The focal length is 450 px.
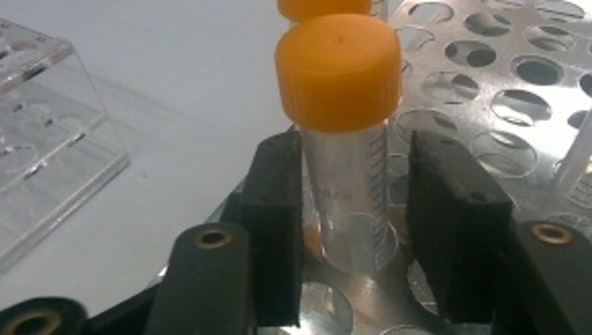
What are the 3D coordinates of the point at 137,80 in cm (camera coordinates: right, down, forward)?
(-10.1, -5.6, 29.3)

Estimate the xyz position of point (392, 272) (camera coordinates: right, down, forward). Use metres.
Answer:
(0.023, 0.025, 0.102)

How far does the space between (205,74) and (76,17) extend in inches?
5.58

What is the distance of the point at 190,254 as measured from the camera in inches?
2.66

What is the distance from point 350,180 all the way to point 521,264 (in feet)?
0.097

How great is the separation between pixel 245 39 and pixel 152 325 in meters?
0.285

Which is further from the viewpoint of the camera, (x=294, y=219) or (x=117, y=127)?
(x=117, y=127)

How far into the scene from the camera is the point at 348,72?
0.068 metres

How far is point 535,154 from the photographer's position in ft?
0.408

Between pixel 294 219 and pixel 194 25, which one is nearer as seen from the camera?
pixel 294 219

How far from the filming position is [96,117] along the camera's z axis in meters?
0.220

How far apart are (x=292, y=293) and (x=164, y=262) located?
0.443 ft

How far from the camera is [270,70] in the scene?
0.292 metres

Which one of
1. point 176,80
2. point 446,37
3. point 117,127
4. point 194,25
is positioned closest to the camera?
point 446,37

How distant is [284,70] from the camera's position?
6.4cm

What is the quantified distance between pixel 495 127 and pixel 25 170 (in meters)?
0.189

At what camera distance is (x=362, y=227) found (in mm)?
85

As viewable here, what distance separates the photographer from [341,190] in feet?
0.252

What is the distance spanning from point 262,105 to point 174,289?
213 mm

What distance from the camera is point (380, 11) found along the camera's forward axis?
10.7 cm

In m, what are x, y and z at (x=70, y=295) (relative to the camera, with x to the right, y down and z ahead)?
(-0.094, 0.053, 0.190)

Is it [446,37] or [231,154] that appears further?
[231,154]

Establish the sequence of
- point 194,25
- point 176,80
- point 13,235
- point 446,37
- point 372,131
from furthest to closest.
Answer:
point 194,25, point 176,80, point 13,235, point 446,37, point 372,131
